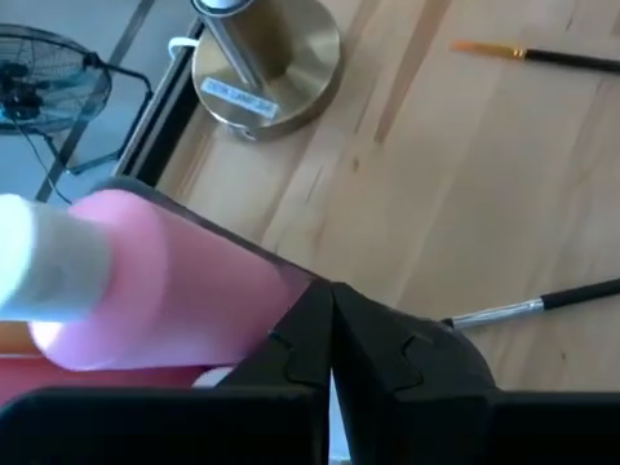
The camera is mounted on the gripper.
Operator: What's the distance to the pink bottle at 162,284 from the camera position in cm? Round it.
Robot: Roughly 10 cm.
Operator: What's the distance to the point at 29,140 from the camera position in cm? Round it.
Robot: Roughly 167 cm.
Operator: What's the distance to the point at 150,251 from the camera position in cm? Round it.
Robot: Roughly 10 cm.
